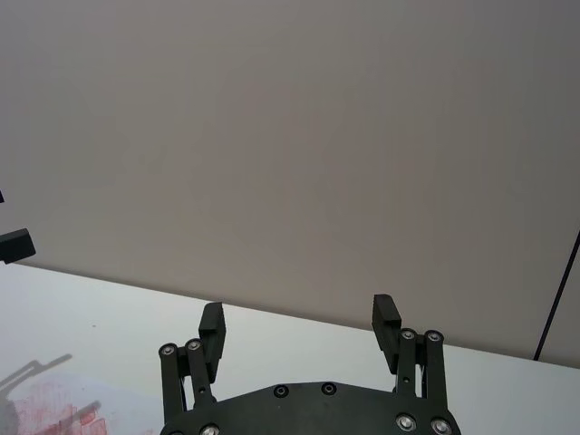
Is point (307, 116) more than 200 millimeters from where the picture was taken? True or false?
True
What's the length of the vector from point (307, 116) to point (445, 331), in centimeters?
28.3 centimeters
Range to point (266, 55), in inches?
13.6 inches
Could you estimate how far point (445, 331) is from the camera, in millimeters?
403 millimeters
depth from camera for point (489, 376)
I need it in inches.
14.4 inches
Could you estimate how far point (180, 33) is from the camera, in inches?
14.3 inches
